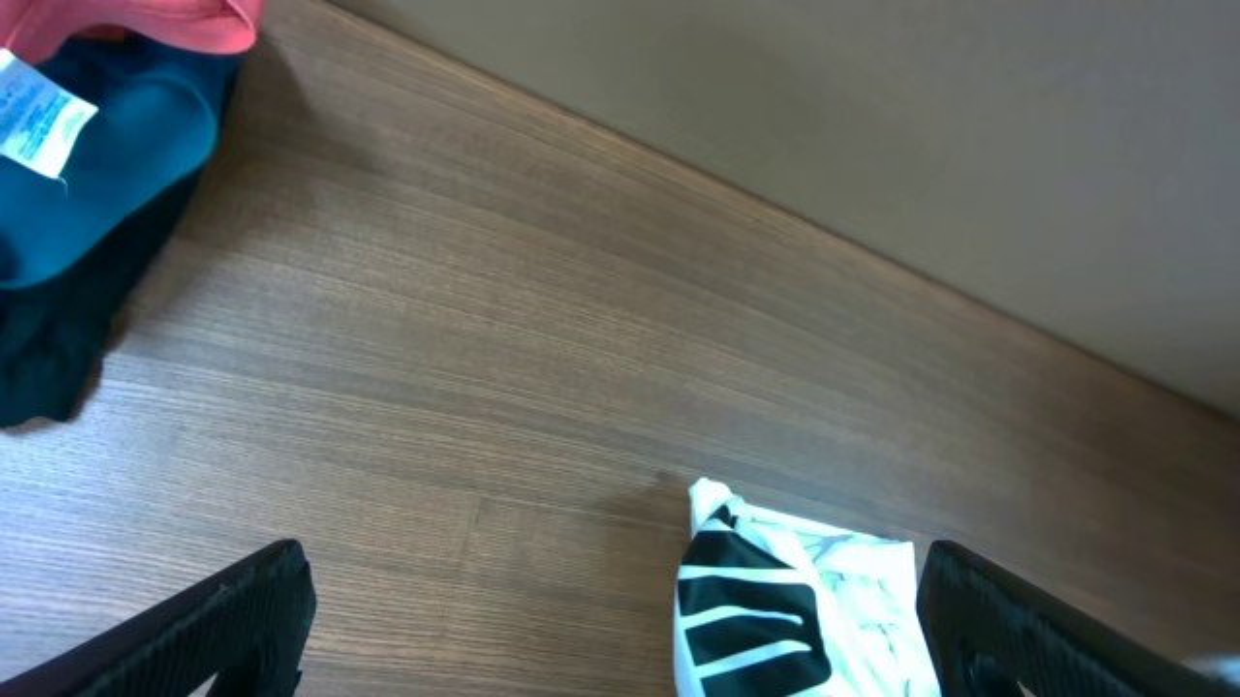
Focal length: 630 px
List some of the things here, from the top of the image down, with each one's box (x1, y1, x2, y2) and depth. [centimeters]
- blue cloth: [0, 37, 240, 288], 27.2 cm
- black cloth: [0, 172, 202, 428], 29.7 cm

